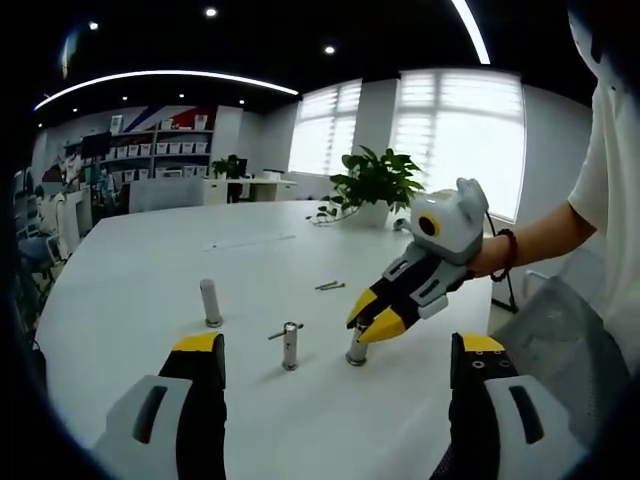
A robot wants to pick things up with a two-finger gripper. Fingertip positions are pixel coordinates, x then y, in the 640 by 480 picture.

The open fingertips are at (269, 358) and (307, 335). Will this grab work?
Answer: Yes

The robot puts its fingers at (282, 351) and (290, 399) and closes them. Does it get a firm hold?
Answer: No

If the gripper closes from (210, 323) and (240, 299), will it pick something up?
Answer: No

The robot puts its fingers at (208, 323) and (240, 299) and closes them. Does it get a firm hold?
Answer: No

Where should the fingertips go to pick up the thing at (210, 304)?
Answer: [[195, 304], [225, 300]]

